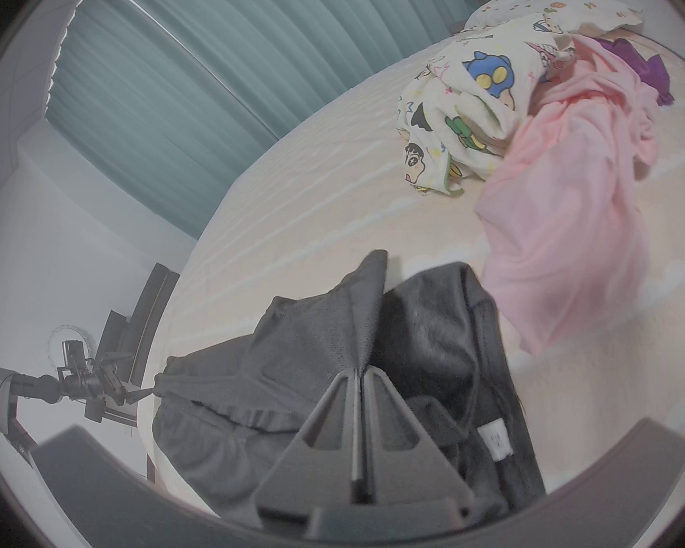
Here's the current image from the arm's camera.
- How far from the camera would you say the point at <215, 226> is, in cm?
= 78.5
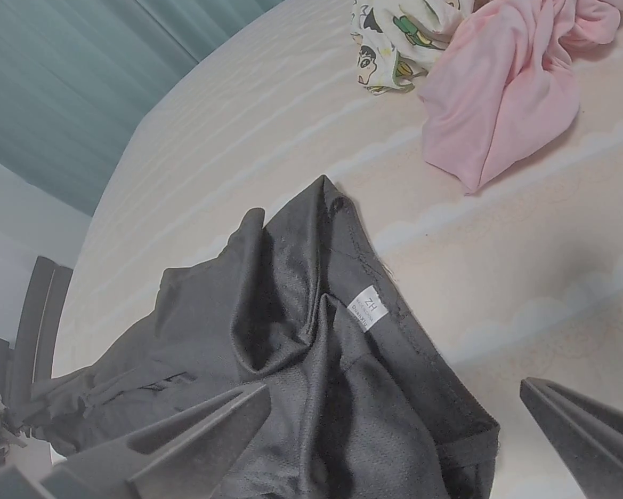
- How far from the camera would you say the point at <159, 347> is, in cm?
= 23.8
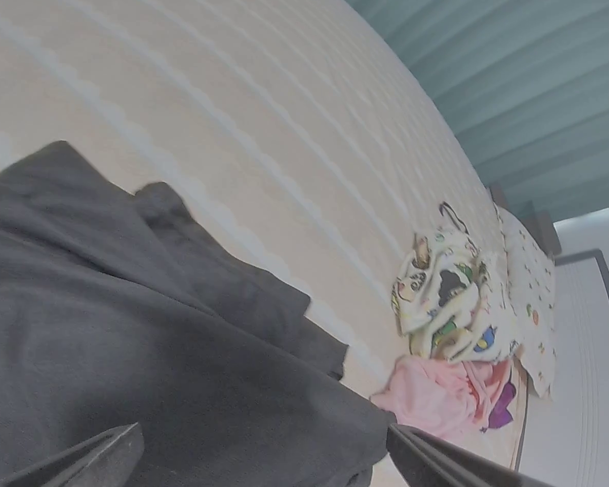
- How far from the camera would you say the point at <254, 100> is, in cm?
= 26.3
